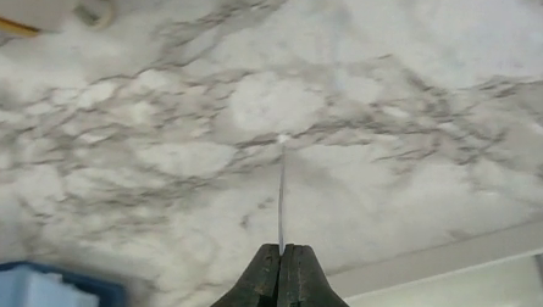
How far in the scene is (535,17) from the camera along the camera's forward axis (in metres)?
0.330

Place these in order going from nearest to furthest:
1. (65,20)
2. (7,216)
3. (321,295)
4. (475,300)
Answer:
(321,295), (65,20), (475,300), (7,216)

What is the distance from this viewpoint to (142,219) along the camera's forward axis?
399mm

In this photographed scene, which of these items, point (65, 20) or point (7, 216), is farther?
point (7, 216)

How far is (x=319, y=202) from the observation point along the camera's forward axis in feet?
1.200

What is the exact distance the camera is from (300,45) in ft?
1.207

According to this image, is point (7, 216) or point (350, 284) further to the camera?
point (7, 216)

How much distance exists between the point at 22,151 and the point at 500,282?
0.365m

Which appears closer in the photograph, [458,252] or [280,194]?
[458,252]

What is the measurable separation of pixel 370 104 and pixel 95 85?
8.00 inches

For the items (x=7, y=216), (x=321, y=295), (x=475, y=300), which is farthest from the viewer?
(x=7, y=216)

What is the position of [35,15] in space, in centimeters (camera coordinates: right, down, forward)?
(-12.2, -7.1, 28.9)

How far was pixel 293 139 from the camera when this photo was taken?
0.370m

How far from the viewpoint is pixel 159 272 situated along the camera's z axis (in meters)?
0.397

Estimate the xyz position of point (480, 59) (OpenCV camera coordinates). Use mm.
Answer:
(136, -61, 339)

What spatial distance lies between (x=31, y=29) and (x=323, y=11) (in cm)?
18.0

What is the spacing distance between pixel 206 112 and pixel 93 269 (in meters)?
0.151

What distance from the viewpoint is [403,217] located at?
35.2 cm

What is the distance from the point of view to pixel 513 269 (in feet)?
1.086

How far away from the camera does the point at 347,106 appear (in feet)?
1.182

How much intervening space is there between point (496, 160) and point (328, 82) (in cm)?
12.3

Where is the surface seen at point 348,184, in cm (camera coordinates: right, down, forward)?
(5.3, 2.2, 36.1)

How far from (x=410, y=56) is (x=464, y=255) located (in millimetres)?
134
